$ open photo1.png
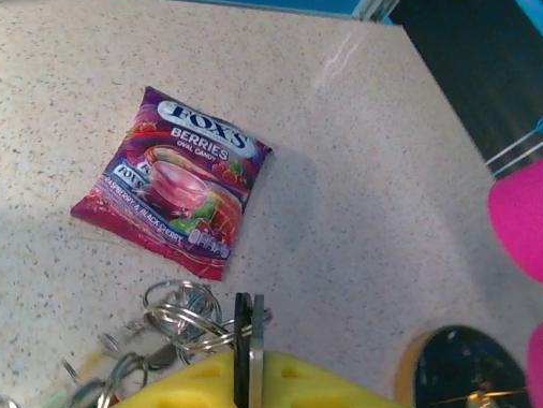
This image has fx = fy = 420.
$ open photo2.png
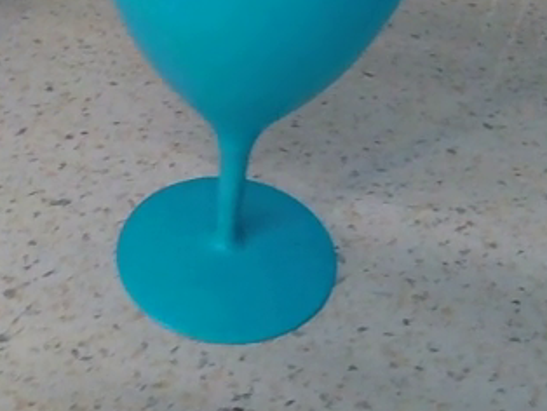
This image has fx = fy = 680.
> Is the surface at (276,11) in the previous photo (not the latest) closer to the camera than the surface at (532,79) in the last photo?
No
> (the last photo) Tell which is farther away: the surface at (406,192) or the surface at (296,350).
surface at (406,192)
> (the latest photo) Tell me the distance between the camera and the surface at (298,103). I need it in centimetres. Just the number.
16.4
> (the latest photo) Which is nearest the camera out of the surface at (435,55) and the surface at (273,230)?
surface at (273,230)
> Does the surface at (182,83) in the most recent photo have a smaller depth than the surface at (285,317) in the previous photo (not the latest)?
Yes
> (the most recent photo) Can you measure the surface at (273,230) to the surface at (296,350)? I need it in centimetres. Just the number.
4.7
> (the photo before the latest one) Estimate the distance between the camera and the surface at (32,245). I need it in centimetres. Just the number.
29.9
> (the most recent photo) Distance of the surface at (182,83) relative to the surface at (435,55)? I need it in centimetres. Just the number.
21.3
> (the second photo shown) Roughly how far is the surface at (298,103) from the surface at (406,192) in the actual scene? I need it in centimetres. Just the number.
11.4
